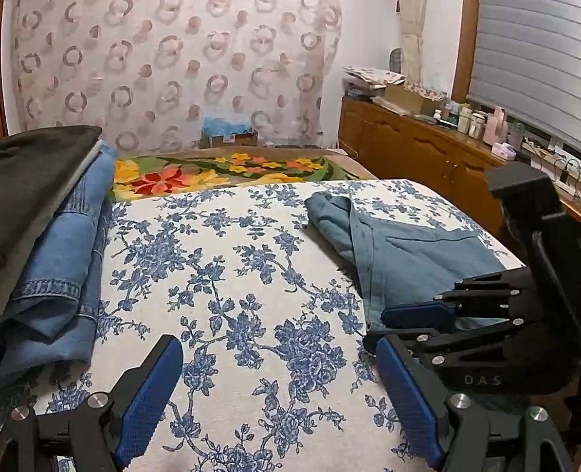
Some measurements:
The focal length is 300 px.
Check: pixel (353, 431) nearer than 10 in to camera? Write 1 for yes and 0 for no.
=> 1
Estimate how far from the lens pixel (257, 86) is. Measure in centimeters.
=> About 183.2 cm
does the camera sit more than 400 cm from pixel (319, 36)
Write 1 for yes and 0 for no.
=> 0
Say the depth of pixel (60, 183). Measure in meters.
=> About 0.166 m
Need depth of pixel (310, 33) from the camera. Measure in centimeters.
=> About 173.4 cm
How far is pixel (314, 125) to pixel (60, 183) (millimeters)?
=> About 2114 mm
